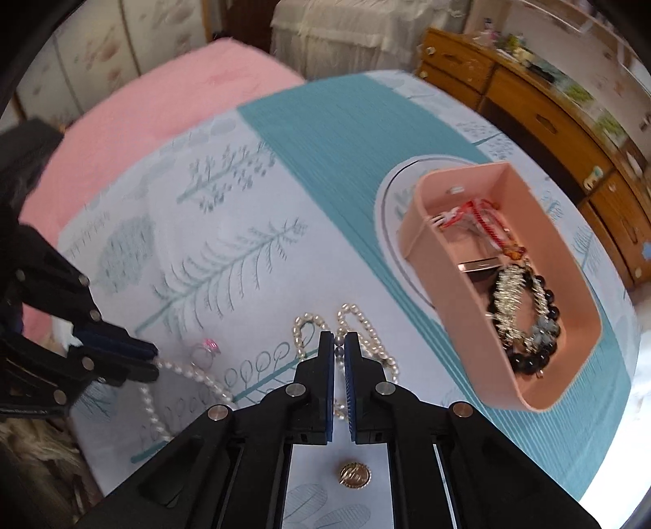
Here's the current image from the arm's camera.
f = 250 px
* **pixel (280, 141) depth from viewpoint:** 244 millimetres
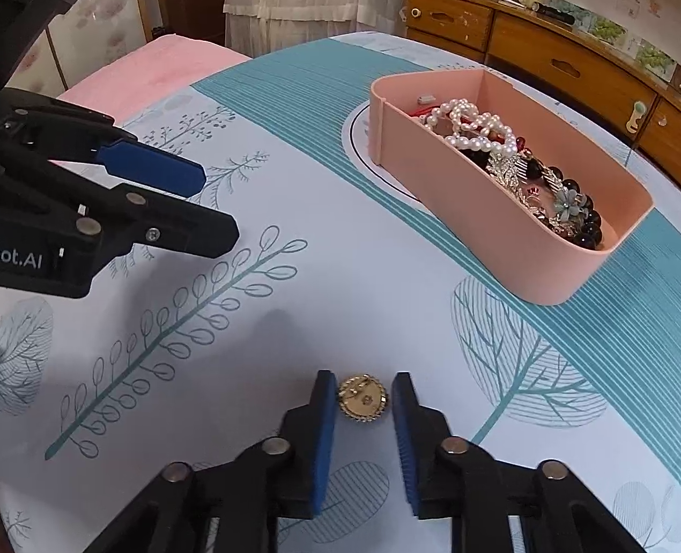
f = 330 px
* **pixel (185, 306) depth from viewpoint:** 154 millimetres
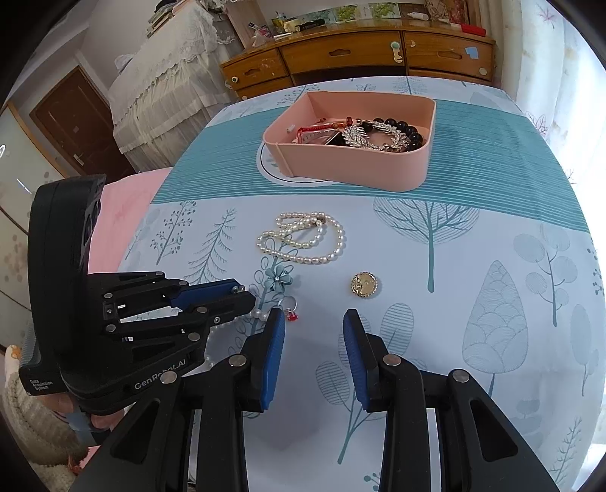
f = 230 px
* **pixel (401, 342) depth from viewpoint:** 146 millimetres
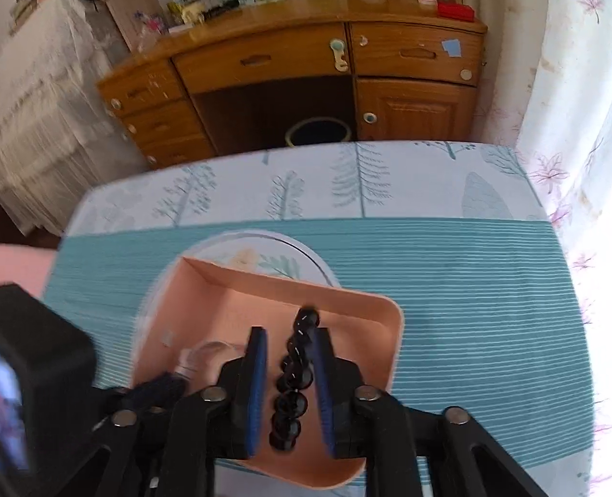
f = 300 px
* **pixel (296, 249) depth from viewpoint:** 275 millimetres
